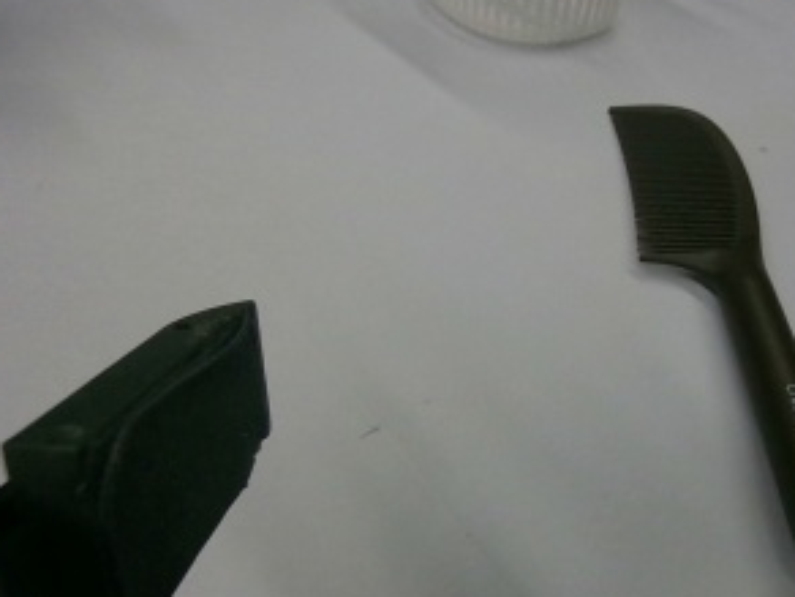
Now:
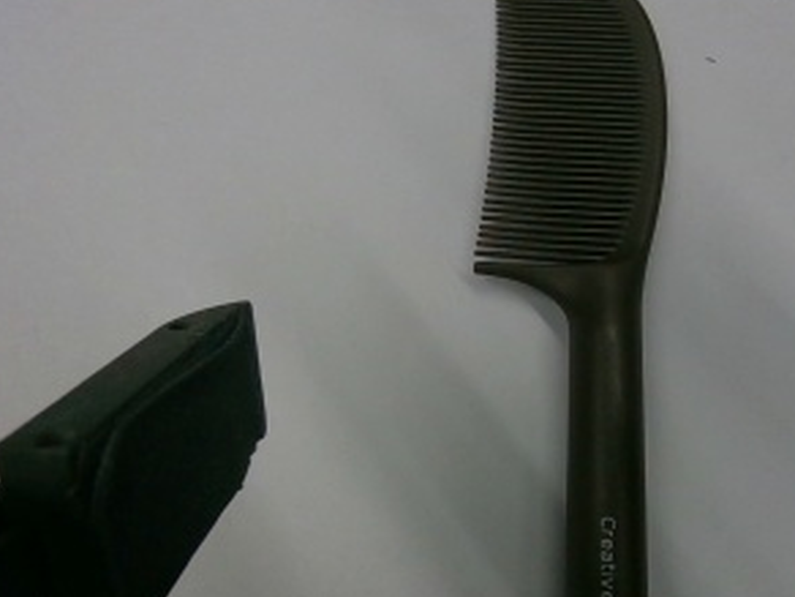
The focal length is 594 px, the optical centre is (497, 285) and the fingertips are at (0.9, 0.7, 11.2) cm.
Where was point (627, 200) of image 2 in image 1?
[732, 212]
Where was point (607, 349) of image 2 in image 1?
[752, 290]
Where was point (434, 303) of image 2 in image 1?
[610, 287]
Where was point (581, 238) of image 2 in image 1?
[707, 234]
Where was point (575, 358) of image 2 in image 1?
[726, 305]
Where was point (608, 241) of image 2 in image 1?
[727, 233]
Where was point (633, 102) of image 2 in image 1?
[722, 165]
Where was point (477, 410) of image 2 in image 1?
[652, 359]
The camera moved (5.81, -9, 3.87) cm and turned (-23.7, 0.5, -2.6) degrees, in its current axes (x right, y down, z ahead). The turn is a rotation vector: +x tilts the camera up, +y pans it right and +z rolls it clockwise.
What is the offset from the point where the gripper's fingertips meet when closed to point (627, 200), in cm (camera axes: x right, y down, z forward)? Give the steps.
Same point in image 1: (732, 212)
Lens distortion: small
With the camera's turn undone = (732, 212) rotated by (23.7, -0.5, 2.6) degrees = (770, -54)
Shift in y = -54 − 200 = -254 px
Pixels from centre = -54 − 285 = -339 px
Depth = (focal length × move down − pixels from centre × move ahead) ÷ shift = (594 × (-9) − (-339) × 3.87) ÷ (-254) = (-5346 − (-1311.93)) ÷ (-254) = -4034.07 ÷ (-254) = 15.9 cm
Right of the camera = (x − centre x) × depth ÷ focal length = (627 − 497) × 15.9 ÷ 594 = 3.5 cm
Down from the camera = (y − centre y) × depth ÷ focal length = (200 − 285) × 15.9 ÷ 594 = -2.3 cm
From the fingertips = (right, down, depth) − fingertips = (3.5, -2.3, 15.9) − (0.9, 0.7, 11.2) = (2.6, -3.0, 4.7) cm
Between the fingers? no
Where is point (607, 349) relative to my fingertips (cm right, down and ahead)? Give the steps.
Same point in image 1: (752, 290)
Lens distortion: small
With the camera's turn undone = (752, 290) rotated by (23.7, -0.5, 2.6) degrees = (772, 44)
Shift in y = 44 − 349 = -305 px
Pixels from centre = 44 − 285 = -241 px
Depth = (focal length × move down − pixels from centre × move ahead) ÷ shift = (594 × (-9) − (-241) × 3.87) ÷ (-305) = (-5346 − (-932.67)) ÷ (-305) = -4413.33 ÷ (-305) = 14.5 cm
Right of the camera = (x − centre x) × depth ÷ focal length = (607 − 497) × 14.5 ÷ 594 = 2.7 cm
Down from the camera = (y − centre y) × depth ÷ focal length = (349 − 285) × 14.5 ÷ 594 = 1.6 cm
From the fingertips = (right, down, depth) − fingertips = (2.7, 1.6, 14.5) − (0.9, 0.7, 11.2) = (1.8, 0.9, 3.3) cm
Between the fingers? no
